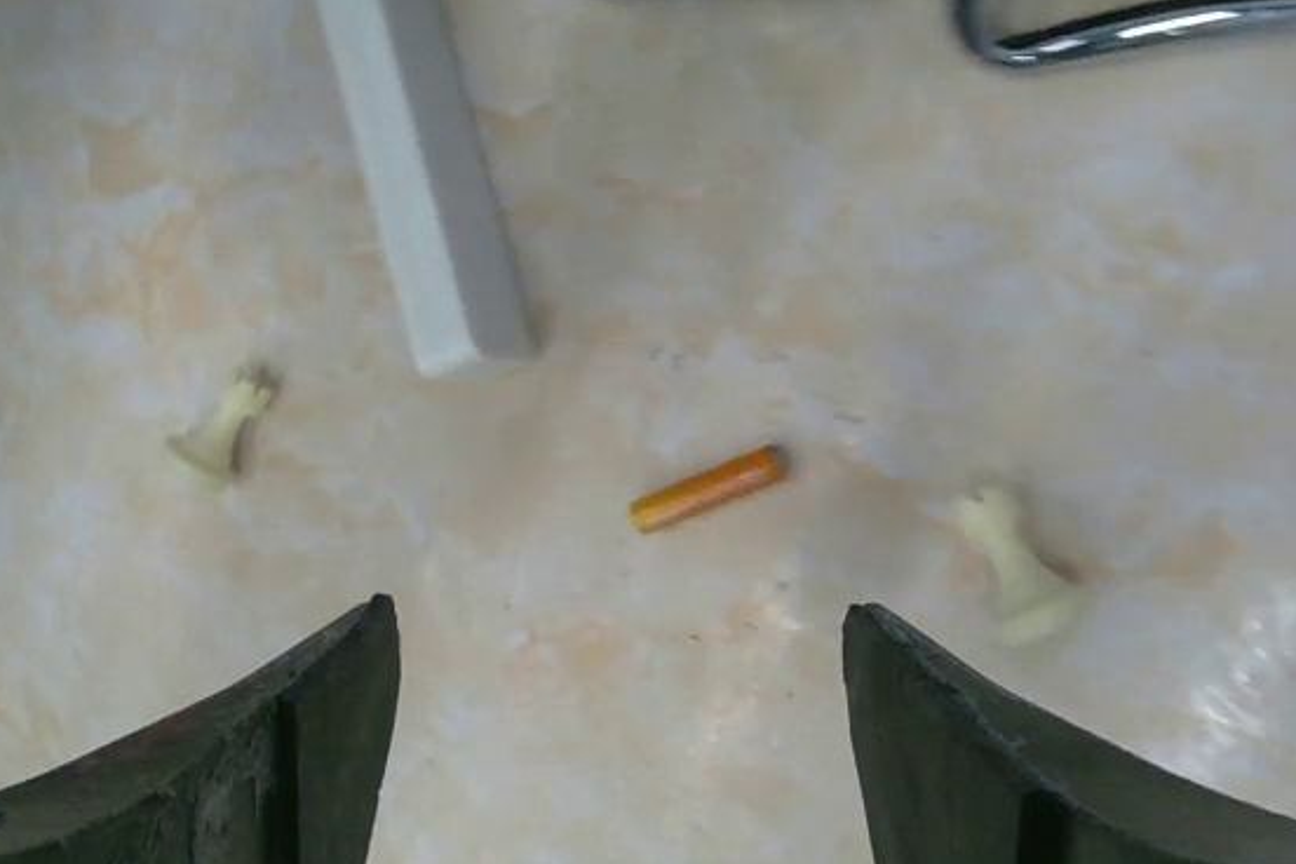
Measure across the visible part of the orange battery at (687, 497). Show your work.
Real size ≈ 4.6 cm
Edge pixels: (633, 519), (788, 457)
Apparent size = √((788 - 633)² + (519 - 457)²) = 167 px
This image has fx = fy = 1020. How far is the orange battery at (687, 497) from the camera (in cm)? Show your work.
Depth = focal length · real size / apparent size = 1020 · 4.6 / 167 = 28.1 cm
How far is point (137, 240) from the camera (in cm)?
34.1
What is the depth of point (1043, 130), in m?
0.25
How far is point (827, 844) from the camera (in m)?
0.28
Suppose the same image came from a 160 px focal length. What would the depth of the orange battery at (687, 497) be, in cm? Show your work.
Depth = focal length · real size / apparent size = 160 · 4.6 / 167 = 4.4 cm
